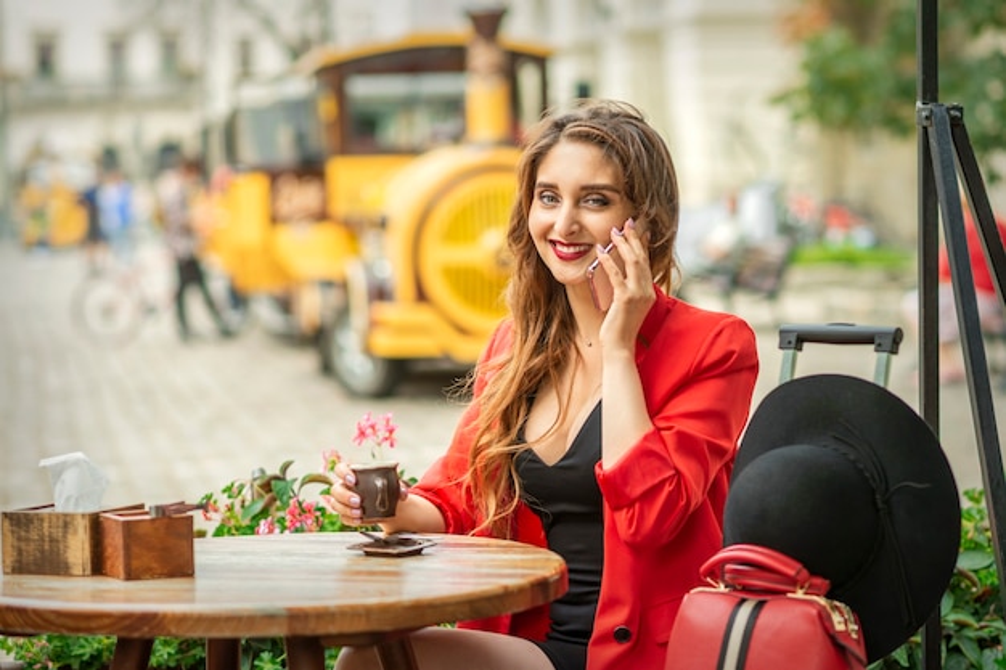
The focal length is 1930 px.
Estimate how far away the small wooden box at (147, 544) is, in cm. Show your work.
Endpoints: (99, 544), (193, 544)
Actual span ≈ 15.5 cm
Span in pixels = 193 - 99 = 94 px
Depth = focal length · actual span / span in pixels = 1930 · 15.5 / 94 = 318.2 cm
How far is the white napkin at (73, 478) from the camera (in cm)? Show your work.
Endpoints: (39, 461), (100, 507)
Actual span ≈ 13.1 cm
Span in pixels = √((100 - 39)² + (507 - 461)²) = 76 px
Depth = focal length · actual span / span in pixels = 1930 · 13.1 / 76 = 332.7 cm
